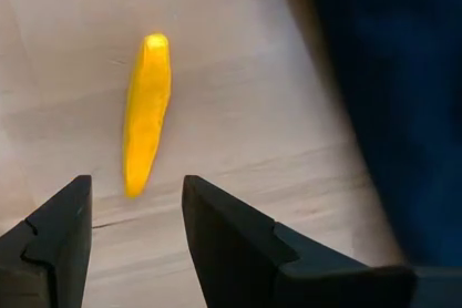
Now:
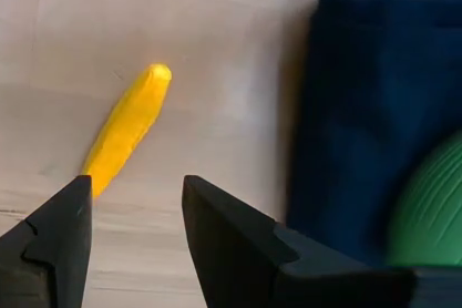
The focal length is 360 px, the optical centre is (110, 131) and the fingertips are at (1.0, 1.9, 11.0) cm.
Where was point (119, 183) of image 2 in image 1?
[165, 160]
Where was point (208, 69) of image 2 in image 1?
[206, 17]
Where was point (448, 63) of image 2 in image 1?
out of view
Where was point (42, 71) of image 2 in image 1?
[49, 86]
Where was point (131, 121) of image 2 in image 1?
[146, 99]
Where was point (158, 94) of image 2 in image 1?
[162, 63]
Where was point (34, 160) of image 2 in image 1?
[79, 168]
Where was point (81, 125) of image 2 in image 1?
[107, 122]
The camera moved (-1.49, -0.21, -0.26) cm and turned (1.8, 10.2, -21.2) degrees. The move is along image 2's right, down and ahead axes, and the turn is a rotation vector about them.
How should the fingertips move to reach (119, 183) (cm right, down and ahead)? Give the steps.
In image 1: (165, 160)
Lens distortion: small
With the camera's turn undone = (165, 160) rotated by (-1.8, -10.2, 21.2) degrees = (86, 177)
Shift in x = 86 - 119 = -33 px
Pixels from centre = 86 - 110 = -24 px
Depth = (focal length * move right - pixels from centre * move ahead) / shift = (360 * (-1.49) - (-24) * (-0.26)) / (-33) = (-536.4 - 6.24) / (-33) = -542.64 / (-33) = 16.4 cm
Right of the camera = (x - centre x) * depth / focal length = (119 - 110) * 16.4 / 360 = 0.4 cm
Down from the camera = (y - centre y) * depth / focal length = (183 - 131) * 16.4 / 360 = 2.4 cm
From the fingertips = (right, down, depth) - fingertips = (0.4, 2.4, 16.4) - (1.0, 1.9, 11.0) = (-0.6, 0.5, 5.4) cm
If I closed now, would that point be between the fingertips? no
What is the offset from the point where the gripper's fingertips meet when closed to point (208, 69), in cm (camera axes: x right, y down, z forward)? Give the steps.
In image 1: (206, 17)
Lens distortion: small
With the camera's turn undone = (206, 17) rotated by (-1.8, -10.2, 21.2) degrees = (171, 62)
Shift in x = 171 - 208 = -37 px
Pixels from centre = 171 - 110 = 61 px
Depth = (focal length * move right - pixels from centre * move ahead) / shift = (360 * (-1.49) - 61 * (-0.26)) / (-37) = (-536.4 - (-15.86)) / (-37) = -520.54 / (-37) = 14.1 cm
Right of the camera = (x - centre x) * depth / focal length = (208 - 110) * 14.1 / 360 = 3.8 cm
Down from the camera = (y - centre y) * depth / focal length = (69 - 131) * 14.1 / 360 = -2.4 cm
From the fingertips = (right, down, depth) - fingertips = (3.8, -2.4, 14.1) - (1.0, 1.9, 11.0) = (2.8, -4.3, 3.1) cm
If I closed now, would that point be between the fingertips? no
